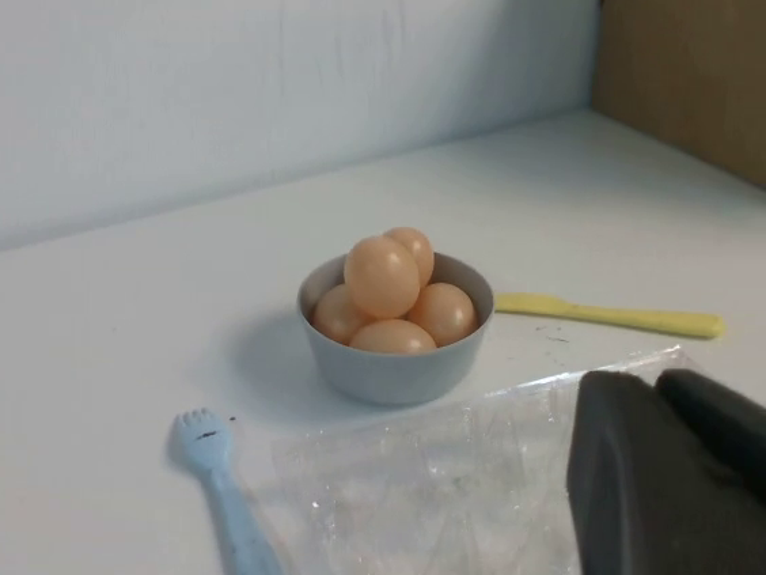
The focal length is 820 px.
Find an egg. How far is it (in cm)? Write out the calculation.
Pixel: (380, 272)
Edge pixels: (381, 237), (381, 318)
Apparent size = 318 - 237 = 81 px
Actual size: about 5.0 cm
Depth = focal length * actual size / apparent size = 820 * 5.0 / 81 = 50.6 cm
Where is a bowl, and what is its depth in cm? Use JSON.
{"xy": [383, 378], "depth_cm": 46.5}
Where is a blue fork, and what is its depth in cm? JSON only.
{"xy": [205, 438], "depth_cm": 45.2}
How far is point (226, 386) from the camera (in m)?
0.50
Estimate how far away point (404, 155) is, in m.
0.82
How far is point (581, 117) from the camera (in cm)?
88.0
